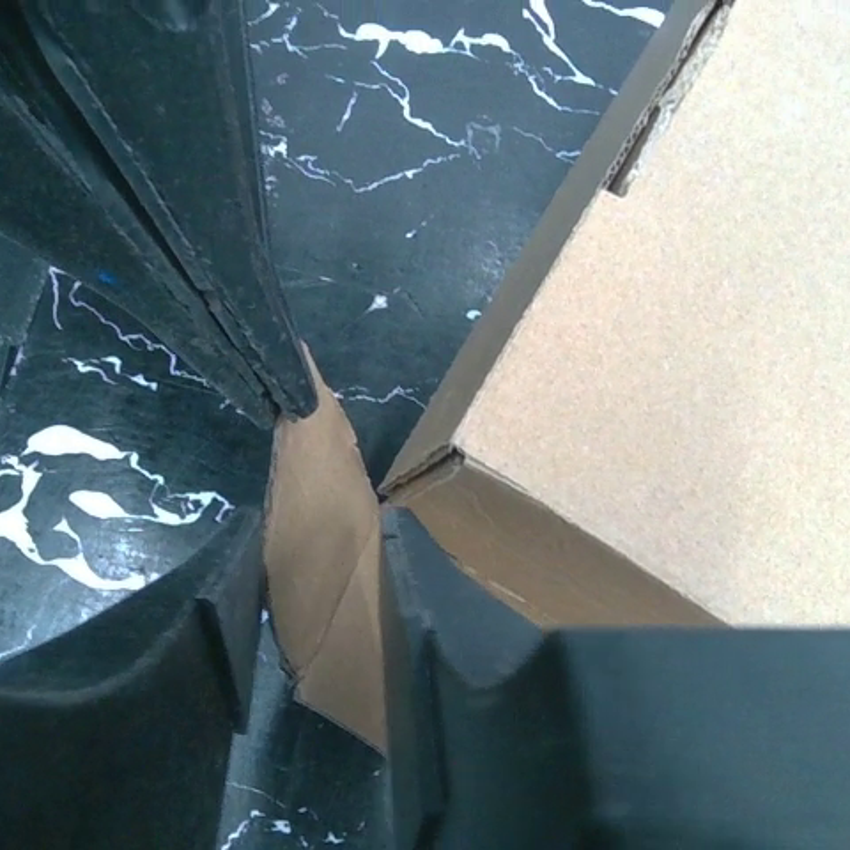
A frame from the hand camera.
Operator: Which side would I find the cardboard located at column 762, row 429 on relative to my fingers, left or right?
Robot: right
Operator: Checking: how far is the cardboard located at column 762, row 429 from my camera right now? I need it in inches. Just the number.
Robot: 6.0
